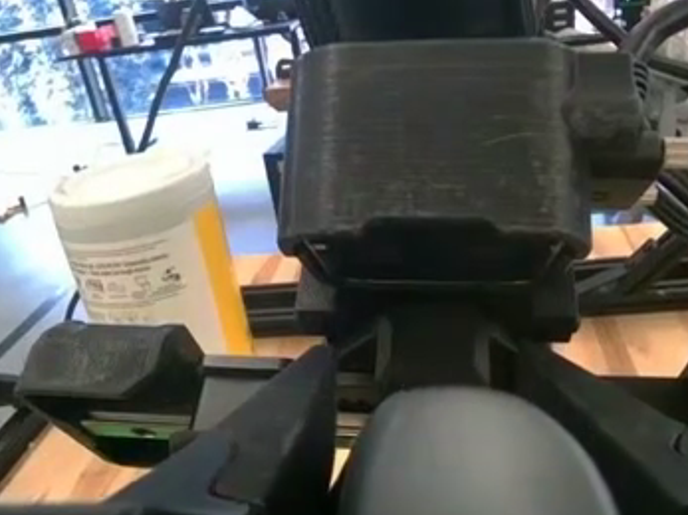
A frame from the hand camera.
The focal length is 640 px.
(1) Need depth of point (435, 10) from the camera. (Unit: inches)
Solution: 5.7
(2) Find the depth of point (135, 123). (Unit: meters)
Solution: 4.658
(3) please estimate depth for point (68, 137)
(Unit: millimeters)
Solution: 4787
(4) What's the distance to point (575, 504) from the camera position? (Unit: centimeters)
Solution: 6.3
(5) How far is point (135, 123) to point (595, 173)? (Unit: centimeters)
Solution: 489.0
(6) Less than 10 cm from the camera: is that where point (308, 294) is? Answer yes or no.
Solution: no
